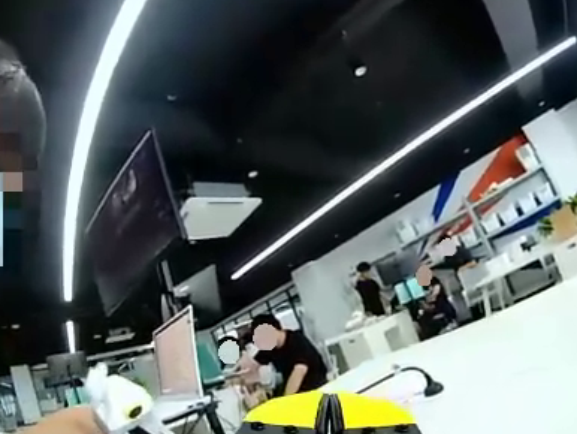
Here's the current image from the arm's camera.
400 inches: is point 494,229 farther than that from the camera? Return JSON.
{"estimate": false}
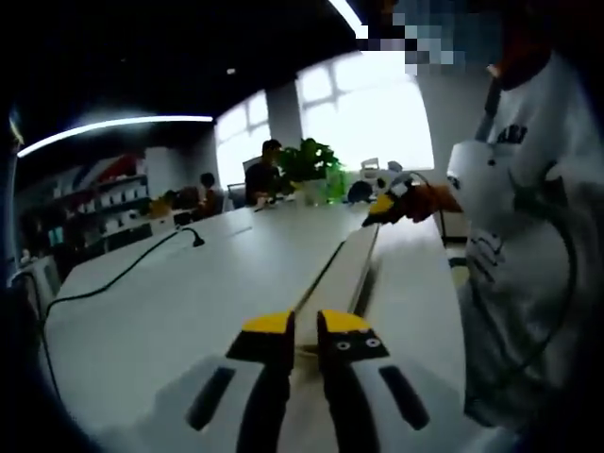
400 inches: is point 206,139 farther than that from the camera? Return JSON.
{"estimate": false}
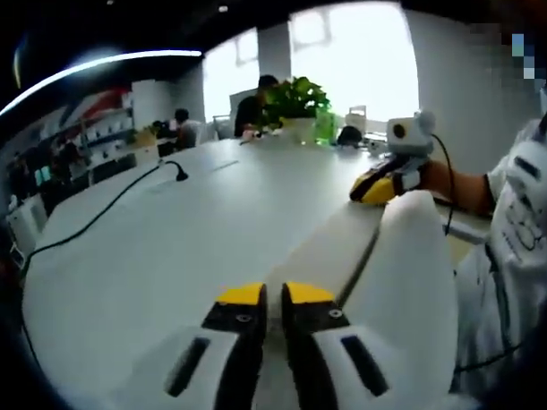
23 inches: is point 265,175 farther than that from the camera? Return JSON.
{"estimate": false}
